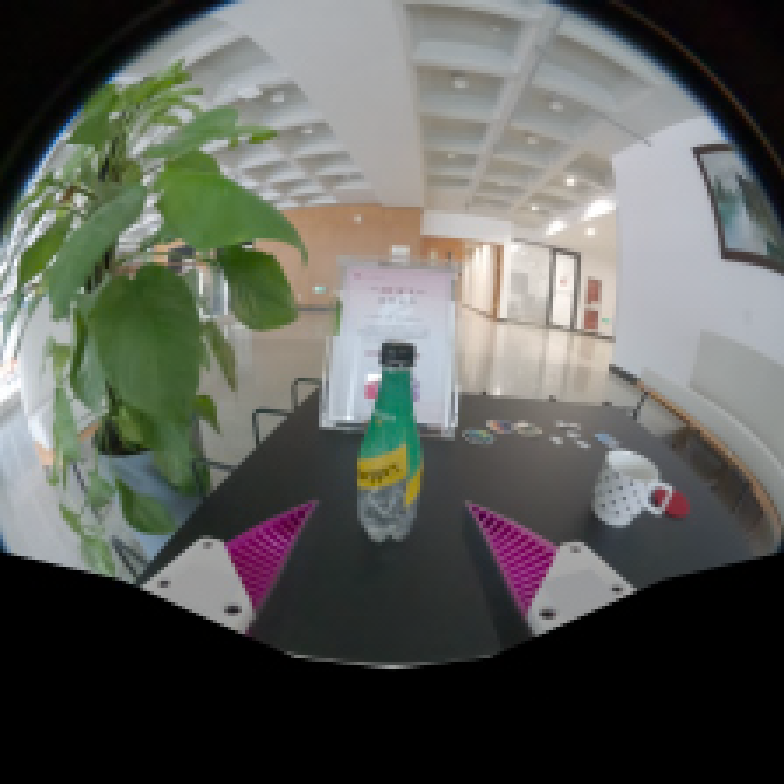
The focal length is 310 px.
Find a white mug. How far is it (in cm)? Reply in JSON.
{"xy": [628, 481], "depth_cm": 28.0}
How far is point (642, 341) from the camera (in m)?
2.408
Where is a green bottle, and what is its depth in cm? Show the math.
Pixel: (390, 456)
Opposite edges: (362, 442), (418, 442)
Apparent size = 418 - 362 = 56 px
Real size: about 5.1 cm
Depth = focal length * real size / apparent size = 310 * 5.1 / 56 = 28.2 cm
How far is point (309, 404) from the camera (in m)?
0.667
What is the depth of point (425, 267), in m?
0.556
